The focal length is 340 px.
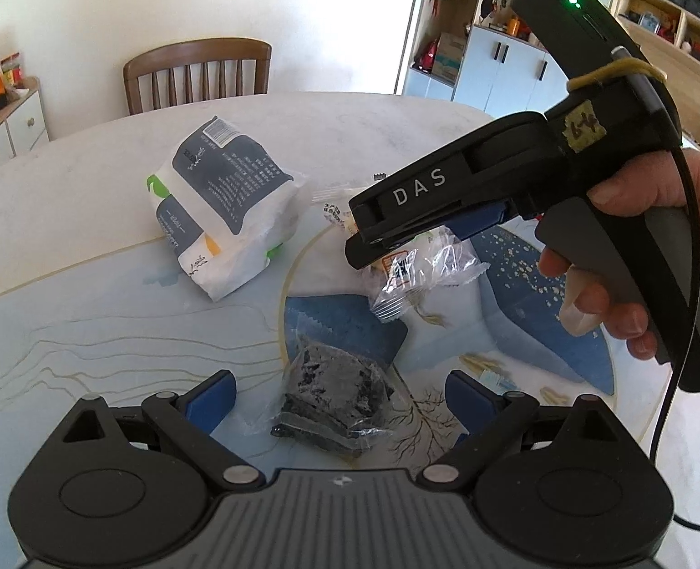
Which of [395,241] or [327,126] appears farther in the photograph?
[327,126]

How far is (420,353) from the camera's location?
0.604ft

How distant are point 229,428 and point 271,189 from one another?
0.406 ft

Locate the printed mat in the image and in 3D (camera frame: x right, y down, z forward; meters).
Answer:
(72,344), at (-0.159, 0.034, 0.145)

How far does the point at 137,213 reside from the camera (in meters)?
0.228

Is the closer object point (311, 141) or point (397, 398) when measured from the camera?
point (397, 398)

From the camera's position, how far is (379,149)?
0.355 m

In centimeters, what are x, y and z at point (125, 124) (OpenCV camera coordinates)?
(-29.5, -21.5, 34.3)

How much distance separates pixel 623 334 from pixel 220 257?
20.6cm

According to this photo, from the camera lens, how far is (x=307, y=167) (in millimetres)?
303

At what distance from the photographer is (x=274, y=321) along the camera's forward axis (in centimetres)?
18.4

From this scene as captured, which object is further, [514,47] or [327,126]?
[514,47]

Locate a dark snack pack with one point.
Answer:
(336,398)

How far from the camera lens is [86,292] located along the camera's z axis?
171mm

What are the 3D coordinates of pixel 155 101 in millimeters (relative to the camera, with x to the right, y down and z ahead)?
(-581, -559, 800)

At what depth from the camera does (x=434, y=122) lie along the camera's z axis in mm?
464

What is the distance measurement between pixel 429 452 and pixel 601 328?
0.192 meters

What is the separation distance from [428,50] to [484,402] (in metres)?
3.043

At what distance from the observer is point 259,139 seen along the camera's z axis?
33.4 centimetres
